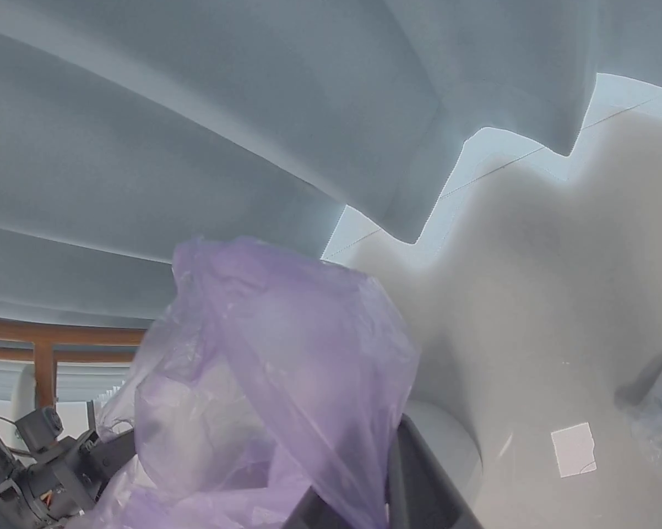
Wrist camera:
1. What's the length of the vector from pixel (559, 344) to pixel (539, 361)? Answer in inches.
1.2
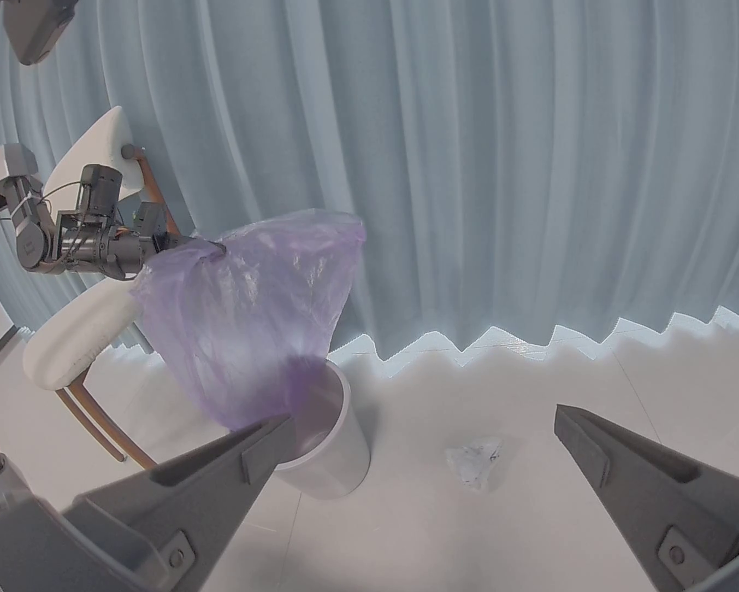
2. What's the length of the vector from pixel (462, 261) to pixel (565, 508)? Answer in inches.
21.0
